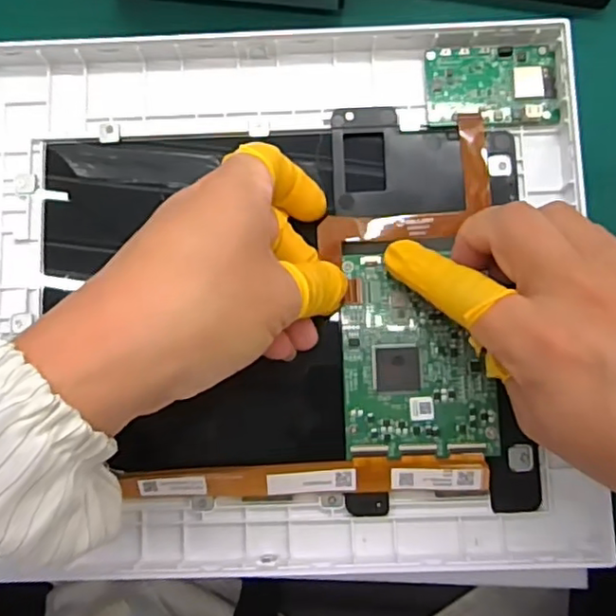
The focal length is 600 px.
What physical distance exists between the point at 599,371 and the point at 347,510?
0.129 metres

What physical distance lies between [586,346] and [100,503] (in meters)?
0.169

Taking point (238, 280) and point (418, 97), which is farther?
point (418, 97)

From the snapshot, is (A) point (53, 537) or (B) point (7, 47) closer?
(A) point (53, 537)

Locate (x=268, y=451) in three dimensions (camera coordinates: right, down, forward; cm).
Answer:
(-2.6, 9.5, 40.0)

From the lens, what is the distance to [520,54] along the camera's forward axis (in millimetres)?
298

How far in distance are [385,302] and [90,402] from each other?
148 millimetres

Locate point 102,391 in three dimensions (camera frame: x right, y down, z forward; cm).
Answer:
(-6.0, 2.4, 17.5)

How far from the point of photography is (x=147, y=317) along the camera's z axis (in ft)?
0.594

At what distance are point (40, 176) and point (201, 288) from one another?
0.157m

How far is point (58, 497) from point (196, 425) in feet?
0.693

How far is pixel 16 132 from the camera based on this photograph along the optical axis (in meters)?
0.302

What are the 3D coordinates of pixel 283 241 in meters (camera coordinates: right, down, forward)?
(-0.011, -0.030, 0.270)

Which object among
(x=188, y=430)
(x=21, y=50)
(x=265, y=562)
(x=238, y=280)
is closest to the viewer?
(x=238, y=280)

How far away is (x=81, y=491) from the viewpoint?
183 millimetres

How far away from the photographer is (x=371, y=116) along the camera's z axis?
0.297 meters

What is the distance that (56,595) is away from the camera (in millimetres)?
507

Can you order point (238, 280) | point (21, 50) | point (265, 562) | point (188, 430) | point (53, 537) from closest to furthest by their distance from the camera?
point (53, 537) < point (238, 280) < point (265, 562) < point (21, 50) < point (188, 430)

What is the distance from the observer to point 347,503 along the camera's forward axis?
0.900 feet

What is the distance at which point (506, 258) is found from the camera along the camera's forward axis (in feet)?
0.769

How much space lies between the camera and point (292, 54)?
301 mm

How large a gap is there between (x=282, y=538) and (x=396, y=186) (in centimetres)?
17.6

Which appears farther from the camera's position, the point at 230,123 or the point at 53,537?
the point at 230,123
